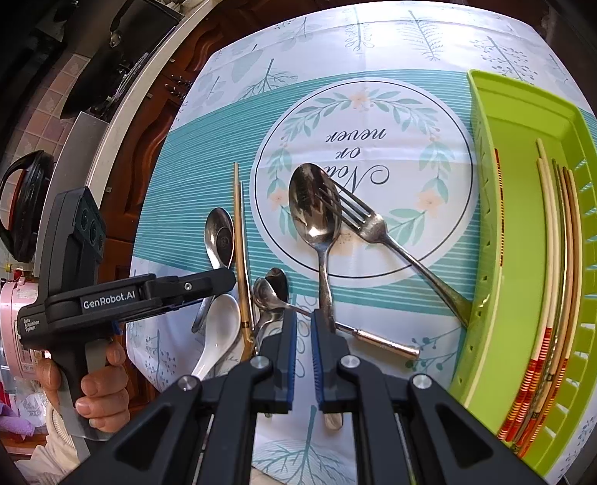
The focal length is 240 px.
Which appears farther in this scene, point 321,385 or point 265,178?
point 265,178

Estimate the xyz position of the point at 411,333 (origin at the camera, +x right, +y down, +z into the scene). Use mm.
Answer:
(75, 60, 135)

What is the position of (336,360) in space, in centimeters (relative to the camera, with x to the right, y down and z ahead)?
(1.4, 4.5, 8.1)

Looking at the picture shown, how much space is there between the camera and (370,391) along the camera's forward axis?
0.198 ft

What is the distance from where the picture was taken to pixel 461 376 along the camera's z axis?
0.307 ft

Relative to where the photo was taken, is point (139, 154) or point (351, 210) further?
point (139, 154)

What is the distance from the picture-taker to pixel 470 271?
0.411ft

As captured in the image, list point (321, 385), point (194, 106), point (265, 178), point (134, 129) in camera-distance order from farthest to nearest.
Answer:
point (134, 129) → point (194, 106) → point (265, 178) → point (321, 385)

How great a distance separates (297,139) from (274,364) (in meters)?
0.195

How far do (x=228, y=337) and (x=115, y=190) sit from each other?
399 millimetres

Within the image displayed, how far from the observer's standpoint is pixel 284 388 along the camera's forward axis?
0.223 feet

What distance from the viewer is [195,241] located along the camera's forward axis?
9.64 inches

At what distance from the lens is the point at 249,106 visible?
0.844ft

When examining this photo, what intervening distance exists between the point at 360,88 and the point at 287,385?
24.6cm

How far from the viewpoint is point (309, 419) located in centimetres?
15.0

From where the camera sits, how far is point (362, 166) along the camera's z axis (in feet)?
0.575

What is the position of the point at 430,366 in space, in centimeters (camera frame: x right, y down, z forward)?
(8.9, 8.2, 12.3)

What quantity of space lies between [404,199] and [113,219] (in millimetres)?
497

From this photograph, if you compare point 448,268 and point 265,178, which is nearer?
point 448,268

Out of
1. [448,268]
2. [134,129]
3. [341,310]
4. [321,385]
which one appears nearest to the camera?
[321,385]

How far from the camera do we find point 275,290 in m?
0.176

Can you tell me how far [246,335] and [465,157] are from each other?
0.229m

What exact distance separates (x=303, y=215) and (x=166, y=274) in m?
0.203
